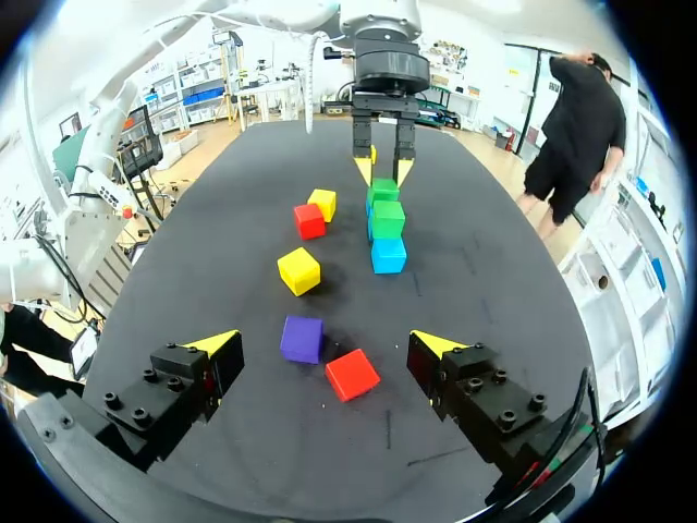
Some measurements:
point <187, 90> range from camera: 301 centimeters
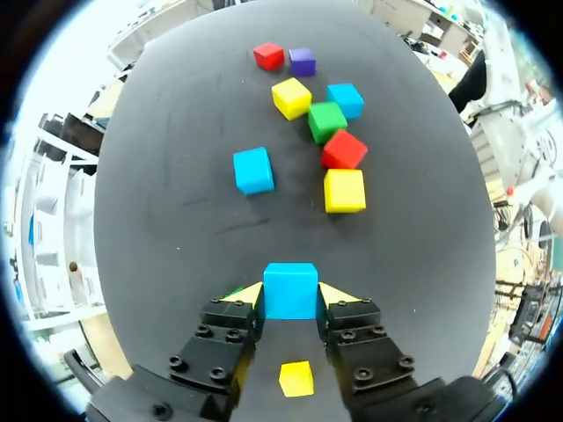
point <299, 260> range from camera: 17 centimeters
